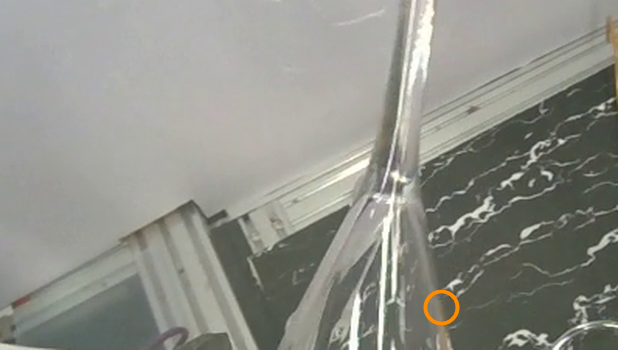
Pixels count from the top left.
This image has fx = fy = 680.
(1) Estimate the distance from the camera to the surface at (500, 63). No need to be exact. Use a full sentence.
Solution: Along the camera's viewing axis, the surface at (500, 63) is 89 cm out.
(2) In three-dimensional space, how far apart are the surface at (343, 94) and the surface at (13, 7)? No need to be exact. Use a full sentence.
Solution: The surface at (343, 94) and the surface at (13, 7) are 35 cm apart.
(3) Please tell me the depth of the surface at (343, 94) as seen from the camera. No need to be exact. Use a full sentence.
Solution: From where the picture was taken, the surface at (343, 94) is about 83 cm away.
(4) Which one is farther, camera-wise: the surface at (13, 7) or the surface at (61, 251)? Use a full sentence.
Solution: Of the surface at (13, 7) and the surface at (61, 251), the more remote from the camera is the surface at (61, 251).
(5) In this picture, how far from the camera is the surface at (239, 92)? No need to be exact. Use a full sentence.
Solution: The surface at (239, 92) appears at a camera distance of 77 cm.
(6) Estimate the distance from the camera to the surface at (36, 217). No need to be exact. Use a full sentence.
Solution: The surface at (36, 217) sits 78 cm from the camera.
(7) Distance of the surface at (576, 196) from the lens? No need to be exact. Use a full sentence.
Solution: From the lens, the surface at (576, 196) is about 71 cm away.
